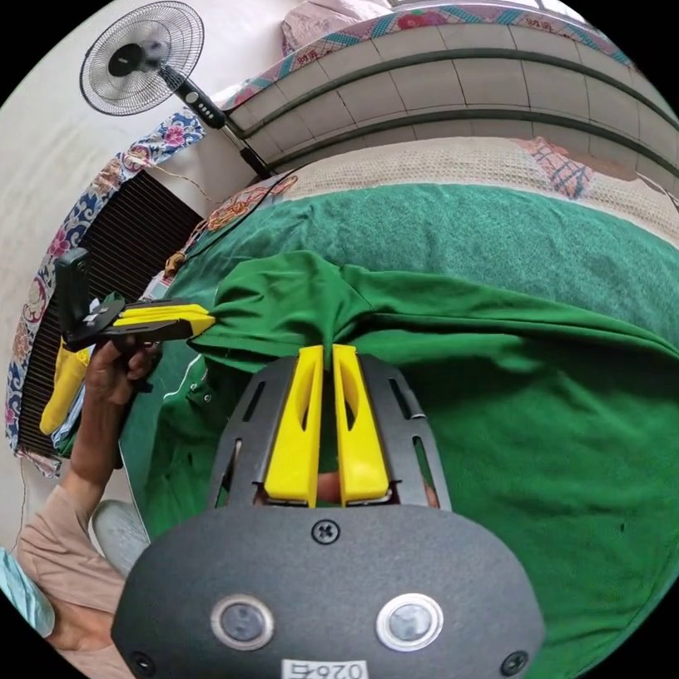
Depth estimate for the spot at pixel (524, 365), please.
Approximately 19.0 cm.
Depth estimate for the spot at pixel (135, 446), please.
Approximately 54.5 cm.
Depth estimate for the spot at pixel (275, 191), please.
Approximately 73.9 cm.
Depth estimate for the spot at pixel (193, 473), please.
Approximately 34.3 cm.
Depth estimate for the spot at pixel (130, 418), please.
Approximately 63.7 cm.
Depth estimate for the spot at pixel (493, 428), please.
Approximately 19.0 cm.
